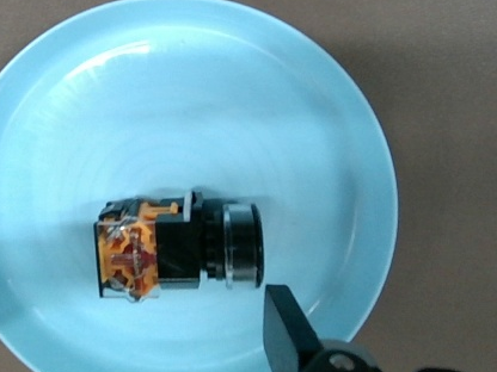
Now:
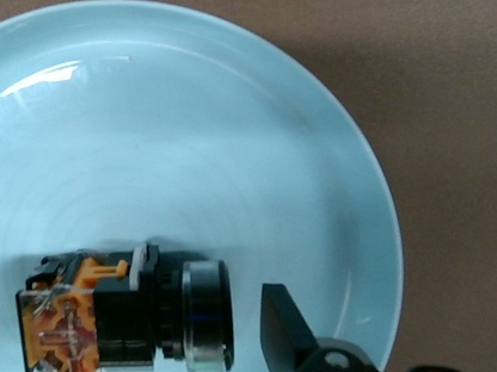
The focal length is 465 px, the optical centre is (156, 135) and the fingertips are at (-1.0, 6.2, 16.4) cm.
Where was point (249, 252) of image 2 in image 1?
[274, 200]
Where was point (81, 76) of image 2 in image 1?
[142, 55]
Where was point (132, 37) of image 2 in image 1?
[184, 24]
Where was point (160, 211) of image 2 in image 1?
[204, 166]
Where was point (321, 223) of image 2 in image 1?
[335, 184]
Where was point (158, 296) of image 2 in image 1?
[205, 227]
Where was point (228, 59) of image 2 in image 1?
[263, 43]
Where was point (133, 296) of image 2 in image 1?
[186, 226]
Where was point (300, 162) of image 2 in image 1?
[321, 135]
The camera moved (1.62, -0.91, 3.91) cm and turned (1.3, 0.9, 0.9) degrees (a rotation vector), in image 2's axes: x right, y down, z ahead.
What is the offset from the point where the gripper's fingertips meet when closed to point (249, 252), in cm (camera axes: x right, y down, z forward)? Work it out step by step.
In image 1: (274, 200)
Lens distortion: small
Without the rotation = (274, 200) rotated by (-1.3, -0.9, -0.9) degrees = (268, 209)
Disparity in y = 209 − 252 = -43 px
Pixels from centre = 209 − 135 = 74 px
Depth = (focal length × move down − pixels from centre × move ahead) / disparity = (465 × (-0.91) − 74 × 3.91) / (-43) = (-423.15 − 289.34) / (-43) = -712.49 / (-43) = 16.6 cm
Right of the camera = (x − centre x) × depth / focal length = (249 − 156) × 16.6 / 465 = 3.3 cm
Down from the camera = (y − centre y) × depth / focal length = (252 − 135) × 16.6 / 465 = 4.2 cm
Offset = (right, down, depth) − fingertips = (3.3, 4.2, 16.6) − (-1.0, 6.2, 16.4) = (4.3, -2.0, 0.2) cm
Between the fingers? no
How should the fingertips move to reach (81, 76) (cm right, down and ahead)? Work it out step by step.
In image 1: (142, 55)
Lens distortion: small
Without the rotation = (142, 55) rotated by (-1.3, -0.9, -0.9) degrees = (134, 66)
Disparity in x = 134 − 81 = 53 px
Pixels from centre = 134 − 156 = -22 px
Depth = (focal length × move right − pixels from centre × move ahead) / disparity = (465 × 1.62 − (-22) × 3.91) / 53 = (753.3 − (-86.02)) / 53 = 839.32 / 53 = 15.8 cm
Right of the camera = (x − centre x) × depth / focal length = (81 − 156) × 15.8 / 465 = -2.5 cm
Down from the camera = (y − centre y) × depth / focal length = (76 − 135) × 15.8 / 465 = -2.0 cm
Offset = (right, down, depth) − fingertips = (-2.5, -2.0, 15.8) − (-1.0, 6.2, 16.4) = (-1.5, -8.2, -0.6) cm
Between the fingers? no
